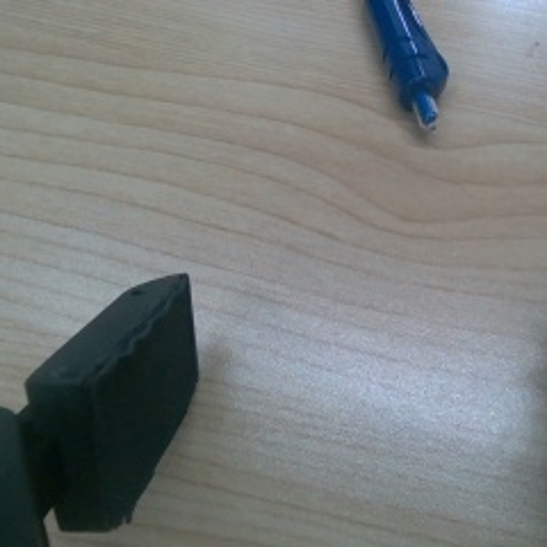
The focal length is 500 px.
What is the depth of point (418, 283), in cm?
11.2
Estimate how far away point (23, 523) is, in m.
0.05
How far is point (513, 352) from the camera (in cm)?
10.5
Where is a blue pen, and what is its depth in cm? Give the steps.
Location: (411, 53)
Endpoints: (386, 69), (438, 52)
Span in the image = √((438 − 386)² + (69 − 52)²) = 55 px
Actual span ≈ 1.5 cm
Depth = focal length × actual span / span in the image = 500 × 1.5 / 55 = 13.6 cm
